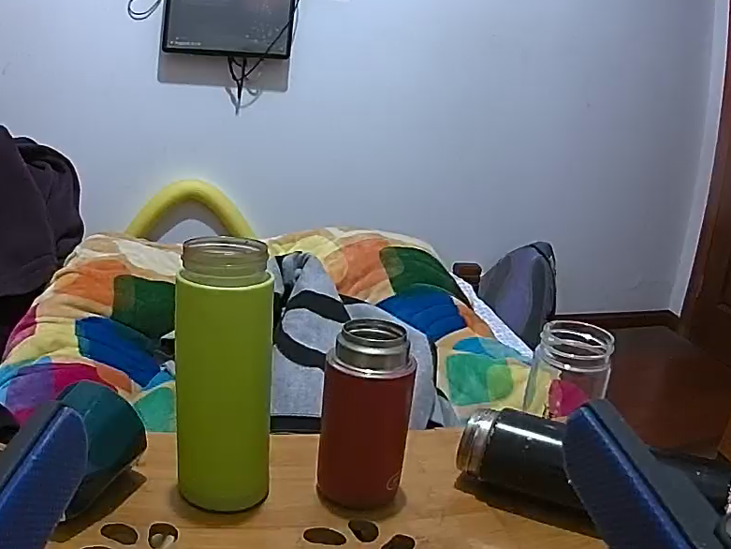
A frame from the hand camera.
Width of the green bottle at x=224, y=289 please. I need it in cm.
Approximately 6.1 cm

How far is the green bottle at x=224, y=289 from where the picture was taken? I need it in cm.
Approximately 33.5 cm

